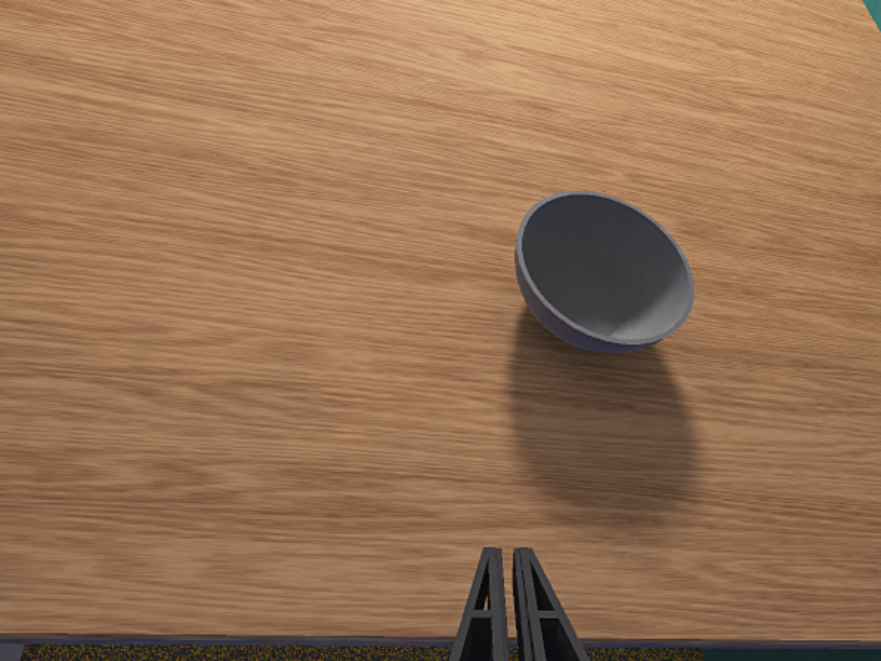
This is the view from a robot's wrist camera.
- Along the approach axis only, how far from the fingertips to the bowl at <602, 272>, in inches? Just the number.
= 11.0
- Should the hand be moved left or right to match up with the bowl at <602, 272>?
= right
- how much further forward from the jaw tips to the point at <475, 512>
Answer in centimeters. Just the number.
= 14.3
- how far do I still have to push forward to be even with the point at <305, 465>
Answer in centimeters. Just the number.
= 14.3
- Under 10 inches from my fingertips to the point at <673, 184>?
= No.
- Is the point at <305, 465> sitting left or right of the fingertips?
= left
